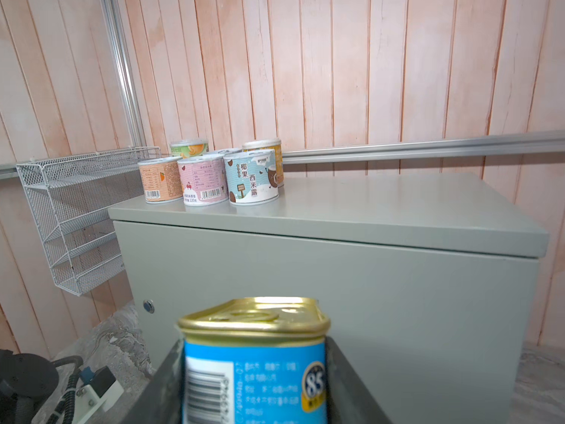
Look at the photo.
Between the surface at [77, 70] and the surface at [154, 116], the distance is 22.2 cm.
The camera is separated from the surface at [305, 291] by 30.2 cm.
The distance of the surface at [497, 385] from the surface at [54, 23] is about 103.2 cm.
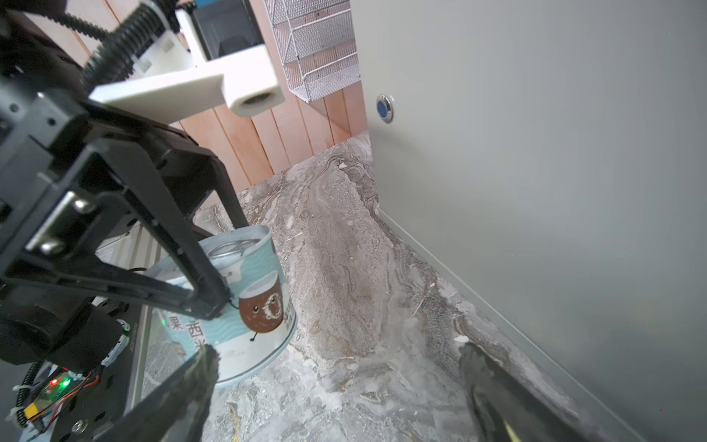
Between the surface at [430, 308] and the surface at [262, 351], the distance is 20.1 cm.
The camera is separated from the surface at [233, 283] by 12.7 cm.
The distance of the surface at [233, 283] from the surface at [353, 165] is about 43.8 cm.
